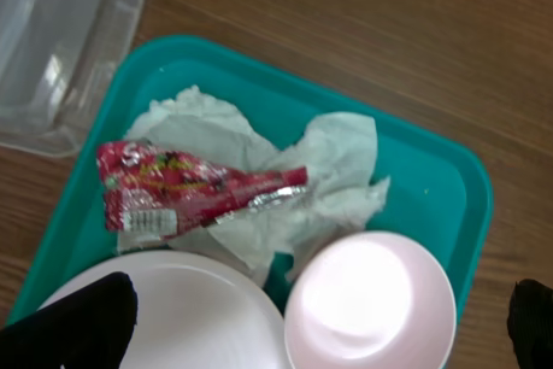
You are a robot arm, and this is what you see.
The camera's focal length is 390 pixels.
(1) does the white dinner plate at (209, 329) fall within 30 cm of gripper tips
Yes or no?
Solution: yes
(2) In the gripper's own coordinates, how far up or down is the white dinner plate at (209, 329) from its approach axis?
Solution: down by 16.3 cm
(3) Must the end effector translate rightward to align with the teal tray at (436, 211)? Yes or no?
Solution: yes
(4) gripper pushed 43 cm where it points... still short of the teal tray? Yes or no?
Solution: no
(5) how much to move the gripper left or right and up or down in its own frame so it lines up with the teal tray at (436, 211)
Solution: right by 9.3 cm, then down by 11.1 cm
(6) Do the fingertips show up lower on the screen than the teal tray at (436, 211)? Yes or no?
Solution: yes
